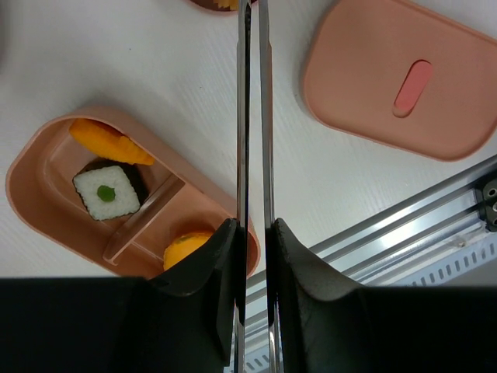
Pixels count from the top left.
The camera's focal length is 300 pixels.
Could a parallel gripper set to 19 mm close around the rice roll? (Y/N)

N

Camera distance of the rice roll? Answer in a sentence.

The rice roll sits 227 mm from the camera.

